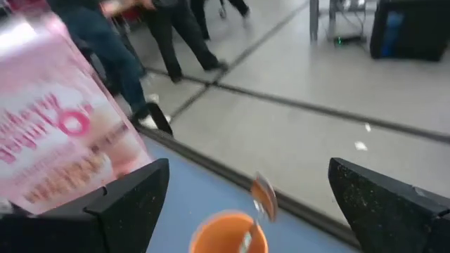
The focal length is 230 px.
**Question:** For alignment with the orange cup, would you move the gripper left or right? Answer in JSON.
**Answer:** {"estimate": "left"}

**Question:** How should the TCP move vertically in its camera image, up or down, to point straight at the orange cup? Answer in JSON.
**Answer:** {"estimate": "down"}

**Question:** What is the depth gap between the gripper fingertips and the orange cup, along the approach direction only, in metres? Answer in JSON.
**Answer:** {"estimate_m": 0.097}

